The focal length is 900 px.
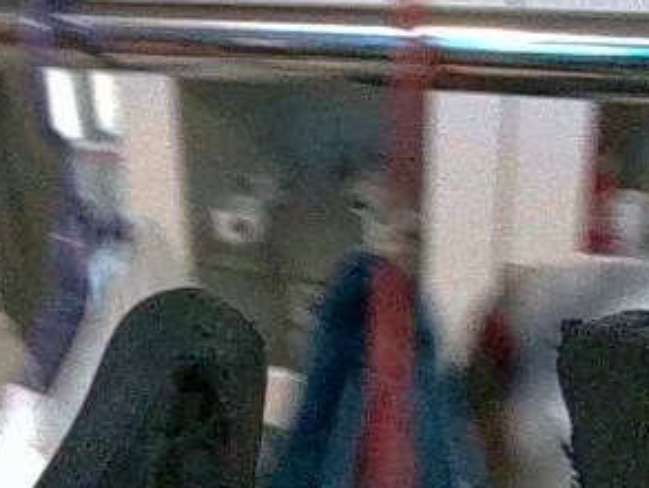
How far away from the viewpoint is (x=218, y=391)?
0.079 metres

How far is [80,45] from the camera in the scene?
24.6cm

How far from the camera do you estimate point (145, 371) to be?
3.08 inches

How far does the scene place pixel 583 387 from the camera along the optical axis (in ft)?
0.319

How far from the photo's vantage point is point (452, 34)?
8.24 inches

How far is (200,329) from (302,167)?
2.654 feet

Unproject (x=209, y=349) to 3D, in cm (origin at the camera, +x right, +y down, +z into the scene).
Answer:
(-1.1, 1.0, 8.3)

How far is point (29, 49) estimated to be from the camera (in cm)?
25.6

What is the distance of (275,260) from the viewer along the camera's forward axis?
935mm

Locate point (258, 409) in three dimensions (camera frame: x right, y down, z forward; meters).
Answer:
(-0.007, 0.017, 0.090)

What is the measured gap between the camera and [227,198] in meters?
0.909
